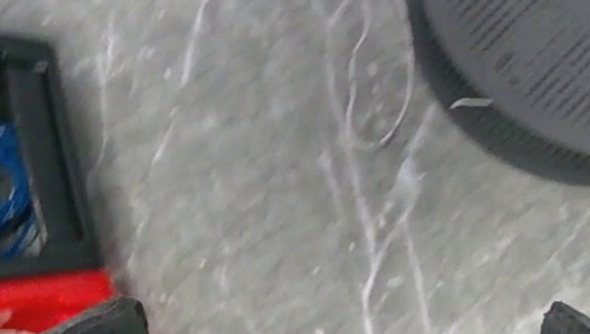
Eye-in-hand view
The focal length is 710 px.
Input: Next: depth of the point at (171, 90) minus depth of the point at (41, 282). Give it in mm. Roughly is fine. Answer in a sentence.
Output: The point at (171, 90) is more remote from the camera than the point at (41, 282) by 72 millimetres.
Input: What's the straight distance from the point at (17, 203) over to the point at (554, 285)? Give it in mm. Roughly is fine. Answer in a sentence.
Output: The straight-line distance between the point at (17, 203) and the point at (554, 285) is 281 millimetres.
Input: How far does the point at (481, 79) lie from the point of view of this shot? Give it in mm. Roughly is fine. Answer in a sentence.
Output: The point at (481, 79) lies at roughly 309 millimetres from the camera.
Input: How far away from the viewer does the point at (554, 285) sit? Give it in mm. Roughly is fine. Answer in a sentence.
Output: The point at (554, 285) has a depth from the camera of 353 millimetres.
Input: What distance separates the point at (41, 282) from the point at (405, 195)? Give it in mm. Roughly is fine. Answer in a sentence.
Output: The distance from the point at (41, 282) to the point at (405, 195) is 181 millimetres.
Input: Range to the point at (351, 284)? Give it in mm. Roughly is fine. Answer in a sentence.
Output: The picture puts the point at (351, 284) at a depth of 365 millimetres.
